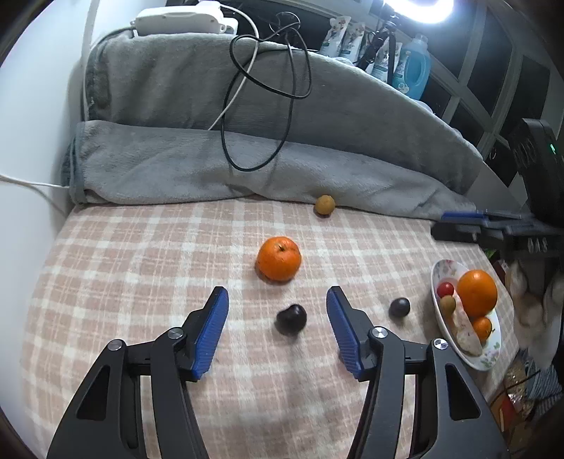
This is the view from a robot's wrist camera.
Hey, which is nearer the camera, the mandarin at 279,258 or the dark plum at 291,319?
The dark plum.
Which is nearest the camera out of the small brown fruit at 324,205 and the checked cloth at 141,268?
The checked cloth.
Work out how far the grey blanket at 246,154 is from the camera's viewpoint.
0.246 m.
i need the depth for the point at 313,279
0.214 m.
What's the additional depth of the point at 301,155 compared with the point at 200,355?
0.195 m.
